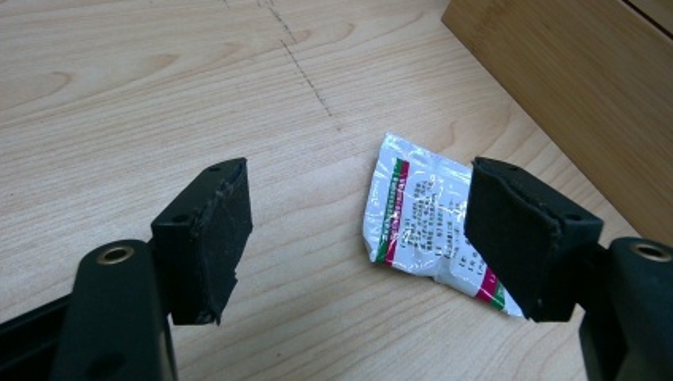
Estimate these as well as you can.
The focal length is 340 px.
[request] Note to self: check how much farther point column 349, row 99 is from the camera than point column 42, row 334.
A. 8.4 cm
B. 13.4 cm
C. 5.2 cm
[reply] B
